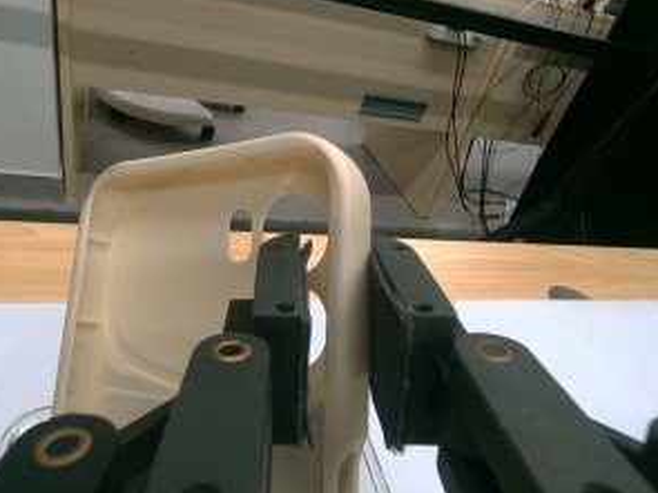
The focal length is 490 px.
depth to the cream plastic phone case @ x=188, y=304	13.7 cm
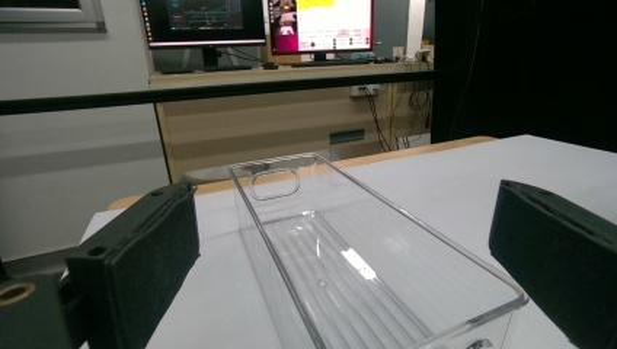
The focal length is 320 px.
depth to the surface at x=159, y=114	133.7 cm
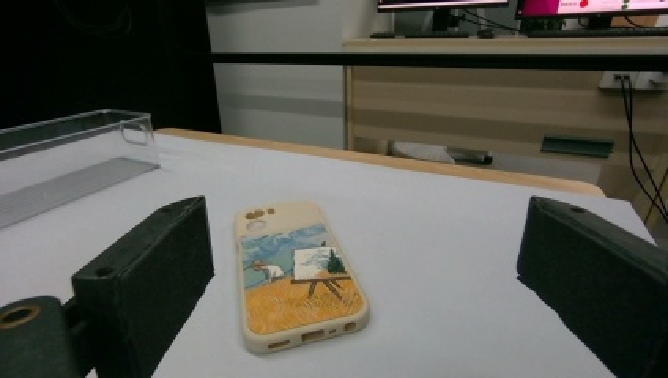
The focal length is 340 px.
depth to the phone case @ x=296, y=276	24.3 cm
